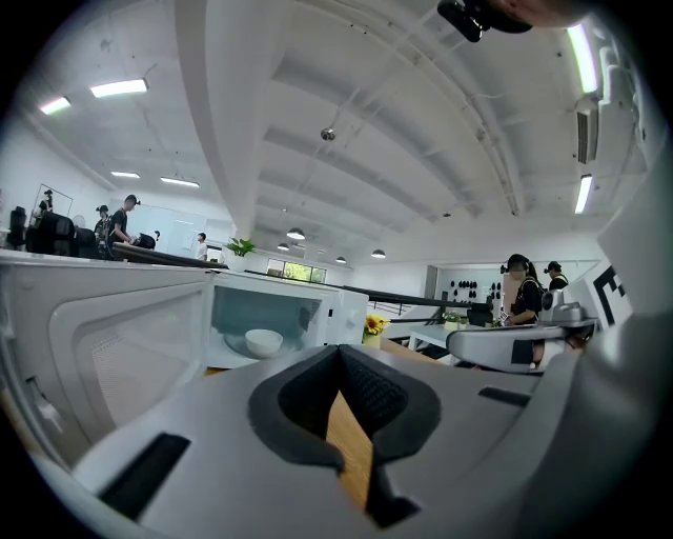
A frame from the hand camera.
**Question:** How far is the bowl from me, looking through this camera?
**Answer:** Approximately 0.39m.

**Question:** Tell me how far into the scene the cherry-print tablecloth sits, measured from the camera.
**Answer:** No cherry-print tablecloth visible.

